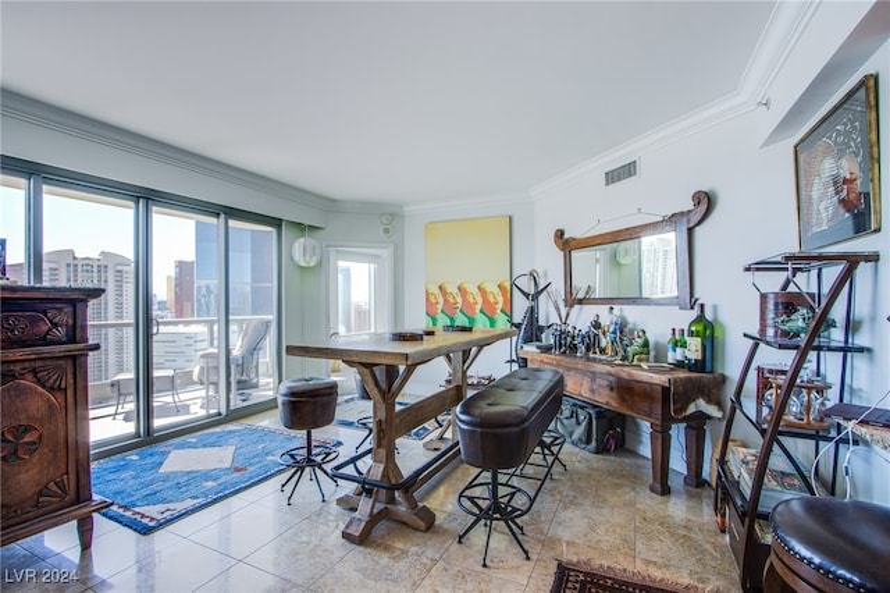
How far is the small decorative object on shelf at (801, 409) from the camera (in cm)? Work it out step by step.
Edges: (765, 405), (824, 405)
True size ≈ 24.9 cm
Apparent size = 824 - 765 = 59 px
Focal length ≈ 400 px
Depth = focal length * true size / apparent size = 400 * 24.9 / 59 = 168.8 cm
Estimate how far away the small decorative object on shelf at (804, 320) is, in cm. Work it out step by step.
Edges: (778, 327), (834, 319)
True size ≈ 25.0 cm
Apparent size = sqrt((834 - 778)^2 + (327 - 319)^2) = 57 px
Depth = focal length * true size / apparent size = 400 * 25.0 / 57 = 175.4 cm
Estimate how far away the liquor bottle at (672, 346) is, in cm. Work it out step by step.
Edges: (672, 327), (672, 364)
True size ≈ 26.0 cm
Apparent size = 364 - 327 = 37 px
Depth = focal length * true size / apparent size = 400 * 26.0 / 37 = 281.1 cm
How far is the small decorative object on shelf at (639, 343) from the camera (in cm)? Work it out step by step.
Edges: (641, 329), (641, 361)
True size ≈ 24.3 cm
Apparent size = 361 - 329 = 32 px
Depth = focal length * true size / apparent size = 400 * 24.3 / 32 = 303.8 cm
